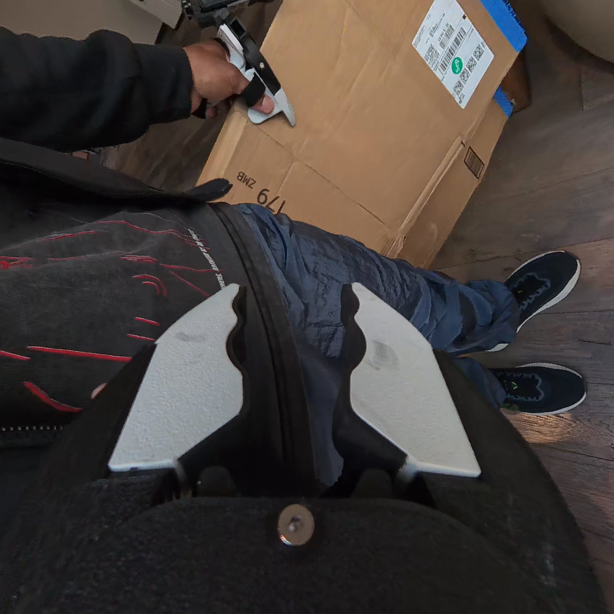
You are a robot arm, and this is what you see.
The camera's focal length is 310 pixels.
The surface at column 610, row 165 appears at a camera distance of 74.8 cm.
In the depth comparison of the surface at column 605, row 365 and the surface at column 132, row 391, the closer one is the surface at column 132, row 391.
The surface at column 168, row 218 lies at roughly 25.4 cm from the camera.
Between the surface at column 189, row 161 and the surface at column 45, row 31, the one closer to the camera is the surface at column 189, row 161.
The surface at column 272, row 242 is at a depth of 33.9 cm.
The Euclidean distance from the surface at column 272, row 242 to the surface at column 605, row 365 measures 83.3 cm.
